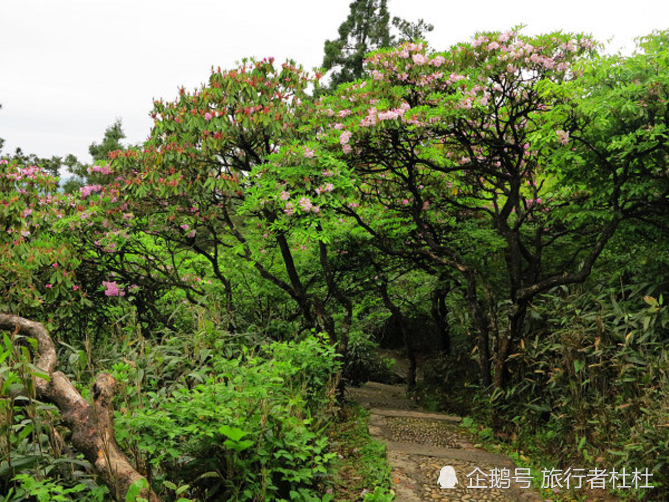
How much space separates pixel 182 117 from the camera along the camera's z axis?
6.46 metres

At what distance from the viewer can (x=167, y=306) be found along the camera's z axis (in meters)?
9.07

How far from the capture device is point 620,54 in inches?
198

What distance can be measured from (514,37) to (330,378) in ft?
14.1

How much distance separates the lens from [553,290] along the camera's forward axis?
661 cm

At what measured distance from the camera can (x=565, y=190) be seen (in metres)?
7.15

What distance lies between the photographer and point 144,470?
9.34 ft

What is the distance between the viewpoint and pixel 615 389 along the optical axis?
15.1 ft

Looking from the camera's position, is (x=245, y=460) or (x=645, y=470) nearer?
(x=245, y=460)

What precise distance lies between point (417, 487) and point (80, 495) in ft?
8.62

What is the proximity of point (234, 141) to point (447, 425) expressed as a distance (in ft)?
15.1

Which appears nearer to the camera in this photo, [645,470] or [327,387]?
[645,470]

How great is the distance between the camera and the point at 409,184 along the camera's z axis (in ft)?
22.2

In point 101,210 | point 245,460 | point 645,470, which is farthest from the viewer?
point 101,210

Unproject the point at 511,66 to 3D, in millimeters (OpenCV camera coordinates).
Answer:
(1961, -2038, 5535)

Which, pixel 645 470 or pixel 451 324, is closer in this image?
pixel 645 470

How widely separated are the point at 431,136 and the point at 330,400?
353 centimetres

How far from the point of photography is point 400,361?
1413 centimetres

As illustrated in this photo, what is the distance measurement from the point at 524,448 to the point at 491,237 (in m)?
2.83

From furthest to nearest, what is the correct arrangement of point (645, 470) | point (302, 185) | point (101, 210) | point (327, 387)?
point (101, 210), point (302, 185), point (327, 387), point (645, 470)

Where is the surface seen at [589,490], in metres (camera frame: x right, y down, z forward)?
(2.10, 1.98, 4.13)

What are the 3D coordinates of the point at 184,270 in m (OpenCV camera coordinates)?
(-2.73, 0.36, 9.09)

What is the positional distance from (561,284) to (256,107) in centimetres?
420
